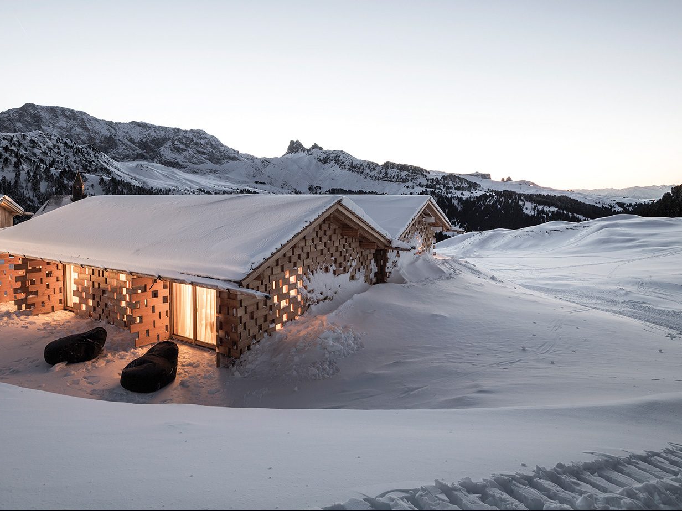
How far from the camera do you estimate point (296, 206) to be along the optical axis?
11.1 metres

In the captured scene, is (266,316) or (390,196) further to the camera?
(390,196)

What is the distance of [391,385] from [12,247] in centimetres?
1236

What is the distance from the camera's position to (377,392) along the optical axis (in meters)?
8.02

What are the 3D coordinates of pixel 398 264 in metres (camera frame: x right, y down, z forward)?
(2.05, 0.31, 15.89)

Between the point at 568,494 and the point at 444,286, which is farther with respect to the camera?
the point at 444,286

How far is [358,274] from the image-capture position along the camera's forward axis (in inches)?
521

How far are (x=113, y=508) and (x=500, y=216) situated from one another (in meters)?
78.8

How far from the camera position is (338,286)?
1217 cm

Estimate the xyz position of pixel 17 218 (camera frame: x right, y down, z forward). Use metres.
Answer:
(-45.25, -5.15, 56.86)

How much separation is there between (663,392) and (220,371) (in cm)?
792

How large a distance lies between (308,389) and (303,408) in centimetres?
76

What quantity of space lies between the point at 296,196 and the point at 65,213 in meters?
9.14

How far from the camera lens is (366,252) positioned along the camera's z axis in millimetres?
13603

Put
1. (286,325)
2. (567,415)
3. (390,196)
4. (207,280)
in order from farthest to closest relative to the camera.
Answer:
(390,196) > (286,325) > (207,280) > (567,415)

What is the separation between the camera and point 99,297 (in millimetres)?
11637

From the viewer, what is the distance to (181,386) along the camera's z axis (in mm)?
8518

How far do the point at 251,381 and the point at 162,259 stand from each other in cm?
331

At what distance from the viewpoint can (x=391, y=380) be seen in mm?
8374

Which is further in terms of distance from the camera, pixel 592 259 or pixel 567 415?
pixel 592 259

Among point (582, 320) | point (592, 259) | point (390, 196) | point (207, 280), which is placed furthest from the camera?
point (592, 259)

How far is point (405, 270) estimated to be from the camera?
645 inches

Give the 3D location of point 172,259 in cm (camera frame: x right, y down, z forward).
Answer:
(-367, 8, 912)
